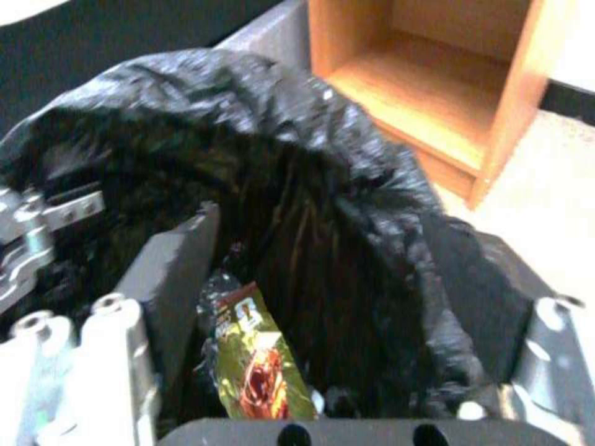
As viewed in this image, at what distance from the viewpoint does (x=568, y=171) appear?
49.0 cm

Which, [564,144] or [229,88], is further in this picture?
[564,144]

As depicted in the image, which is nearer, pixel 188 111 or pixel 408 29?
pixel 188 111

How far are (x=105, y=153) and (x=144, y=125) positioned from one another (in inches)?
1.27

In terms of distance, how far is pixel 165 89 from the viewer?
0.19m

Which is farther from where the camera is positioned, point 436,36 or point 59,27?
point 436,36

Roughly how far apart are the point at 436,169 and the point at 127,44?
0.56 metres

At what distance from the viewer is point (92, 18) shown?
0.43 metres

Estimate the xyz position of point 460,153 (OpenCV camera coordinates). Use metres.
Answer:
(0.285, -0.093, 0.531)

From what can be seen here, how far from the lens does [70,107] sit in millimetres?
173

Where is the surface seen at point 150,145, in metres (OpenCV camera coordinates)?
(-0.096, -0.039, 0.196)

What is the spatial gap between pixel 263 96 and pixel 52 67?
391 millimetres

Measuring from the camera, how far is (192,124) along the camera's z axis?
19.0 centimetres

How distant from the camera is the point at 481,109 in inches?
22.92

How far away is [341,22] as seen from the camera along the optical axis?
2.239ft

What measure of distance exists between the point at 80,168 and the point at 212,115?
0.289ft

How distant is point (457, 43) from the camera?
69.9 cm
